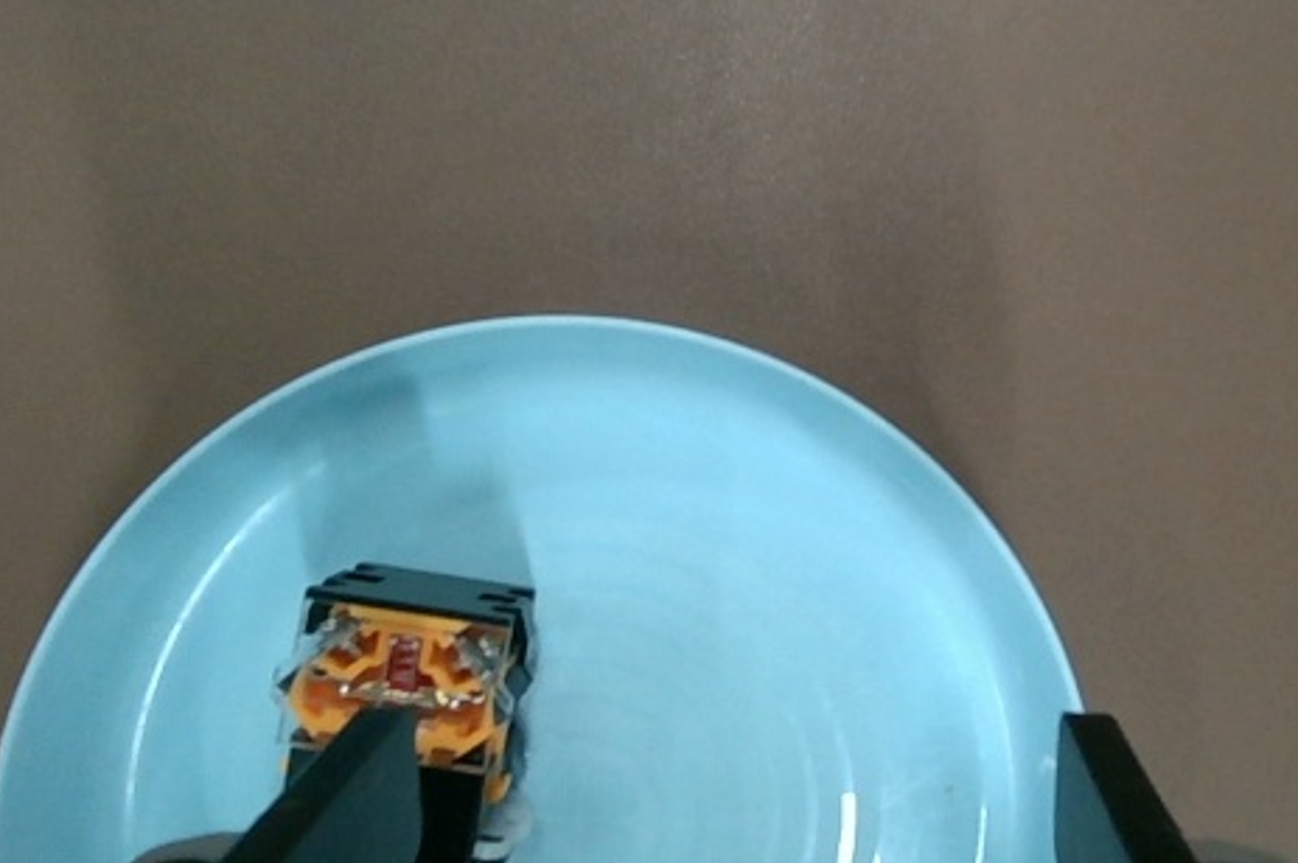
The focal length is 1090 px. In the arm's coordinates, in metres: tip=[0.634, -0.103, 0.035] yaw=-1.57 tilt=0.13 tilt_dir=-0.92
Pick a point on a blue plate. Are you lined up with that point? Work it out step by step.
Blue plate: at (800, 699)
Spot straight below the gripper: (728, 699)
Offset right in the image ≈ 0.013 m
Offset up in the image ≈ -0.001 m
Image right, in the arm's axes = (cos(yaw), sin(yaw)) = (cos(-1.57), sin(-1.57)) = (0.001, -1.000)
Image up, in the arm's axes = (-sin(yaw), cos(yaw)) = (1.000, 0.001)
Move = offset right × image right + offset up × image up = 0.013 × (0.001, -1.000) + (-0.001) × (1.000, 0.001) = (-0.001, -0.013) m
Goal = tip + move = (0.634, -0.103) + (-0.001, -0.013) = (0.633, -0.116) m
Distance to move = √((-0.001)² + (-0.013)²) = 0.013 m
Lined up (within 0.02 m)? 0.013 < 0.02, so yes
